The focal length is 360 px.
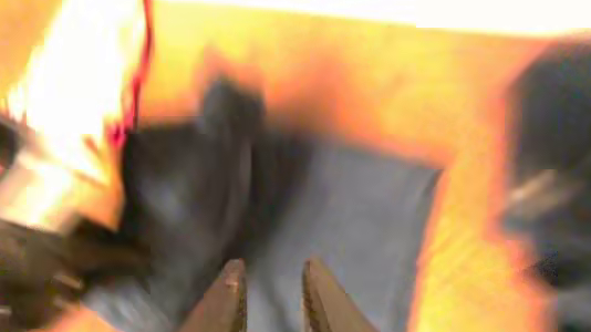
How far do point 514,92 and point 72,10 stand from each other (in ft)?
2.250

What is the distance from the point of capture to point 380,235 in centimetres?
34.0

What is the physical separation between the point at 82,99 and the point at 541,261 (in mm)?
578

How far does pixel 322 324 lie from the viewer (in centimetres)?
6.5

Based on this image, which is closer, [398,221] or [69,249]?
[69,249]

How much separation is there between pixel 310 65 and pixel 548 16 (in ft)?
0.785

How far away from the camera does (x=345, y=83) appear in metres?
0.406

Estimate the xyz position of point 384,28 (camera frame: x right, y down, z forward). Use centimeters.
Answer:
(10.2, -15.8, 41.4)

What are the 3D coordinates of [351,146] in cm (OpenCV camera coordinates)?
(5.8, -2.0, 37.9)

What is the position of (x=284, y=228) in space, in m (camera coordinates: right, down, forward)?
(-0.011, 0.064, 0.372)

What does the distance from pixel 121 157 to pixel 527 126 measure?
0.313 meters

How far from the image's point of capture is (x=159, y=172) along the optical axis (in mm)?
264

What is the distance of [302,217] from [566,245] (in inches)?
8.24

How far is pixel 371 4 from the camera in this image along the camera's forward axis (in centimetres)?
43.0

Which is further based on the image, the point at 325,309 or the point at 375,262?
the point at 375,262

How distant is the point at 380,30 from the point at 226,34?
214mm

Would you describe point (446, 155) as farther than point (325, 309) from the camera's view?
Yes

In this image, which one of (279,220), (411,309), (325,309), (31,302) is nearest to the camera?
(325,309)

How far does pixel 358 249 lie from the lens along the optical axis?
0.342 m

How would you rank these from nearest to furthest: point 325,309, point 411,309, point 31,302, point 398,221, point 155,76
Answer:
point 325,309 < point 31,302 < point 411,309 < point 398,221 < point 155,76

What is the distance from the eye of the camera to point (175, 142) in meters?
0.273

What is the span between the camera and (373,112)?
384 millimetres

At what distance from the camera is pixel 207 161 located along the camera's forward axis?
0.914 ft
